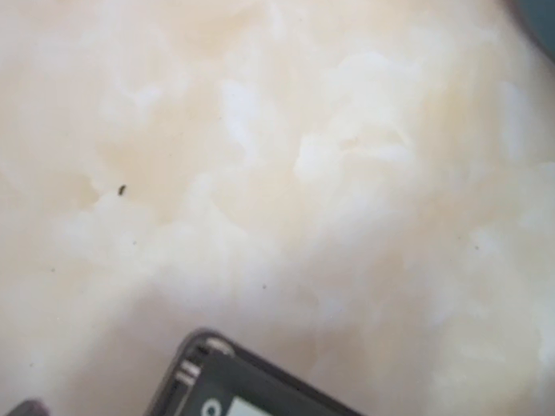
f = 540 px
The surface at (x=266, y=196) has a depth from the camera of 14 cm.
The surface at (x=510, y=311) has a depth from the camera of 14 cm.
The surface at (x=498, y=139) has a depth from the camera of 16 cm.
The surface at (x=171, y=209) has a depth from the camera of 13 cm.
